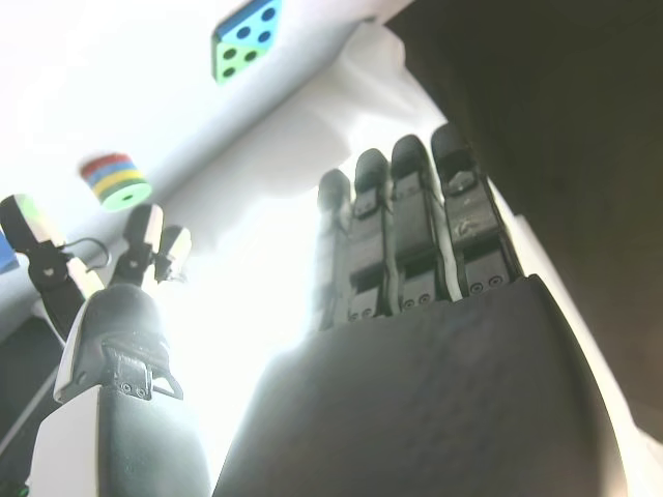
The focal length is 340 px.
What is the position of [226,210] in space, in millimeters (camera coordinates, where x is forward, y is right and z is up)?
(385, -145, 60)

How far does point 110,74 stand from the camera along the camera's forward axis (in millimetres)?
203

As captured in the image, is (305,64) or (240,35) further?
(305,64)

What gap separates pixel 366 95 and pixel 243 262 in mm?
217

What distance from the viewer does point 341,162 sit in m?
0.350

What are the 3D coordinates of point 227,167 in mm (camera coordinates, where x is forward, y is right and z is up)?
(382, -142, 109)

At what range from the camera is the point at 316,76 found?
1.144 ft

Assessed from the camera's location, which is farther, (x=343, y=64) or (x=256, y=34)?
(x=343, y=64)

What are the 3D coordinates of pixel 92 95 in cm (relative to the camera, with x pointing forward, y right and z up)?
(21.0, -16.4, 10.6)

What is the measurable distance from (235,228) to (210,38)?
19.5 cm

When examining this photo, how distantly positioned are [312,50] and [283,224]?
168 millimetres

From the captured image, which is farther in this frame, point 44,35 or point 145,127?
point 145,127

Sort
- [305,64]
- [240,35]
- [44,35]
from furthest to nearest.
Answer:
1. [305,64]
2. [240,35]
3. [44,35]

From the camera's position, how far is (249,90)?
1.015 feet

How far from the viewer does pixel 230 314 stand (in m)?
0.391

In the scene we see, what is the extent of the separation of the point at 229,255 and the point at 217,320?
0.255 ft

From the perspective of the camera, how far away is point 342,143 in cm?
34.5

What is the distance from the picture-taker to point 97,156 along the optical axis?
0.870 feet

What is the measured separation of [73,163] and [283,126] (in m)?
0.187

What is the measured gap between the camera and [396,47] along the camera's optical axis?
323 mm

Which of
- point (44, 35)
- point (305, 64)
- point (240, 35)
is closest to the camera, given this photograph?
point (44, 35)

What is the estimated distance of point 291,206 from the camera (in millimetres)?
368

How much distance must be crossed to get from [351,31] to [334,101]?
2.51 inches
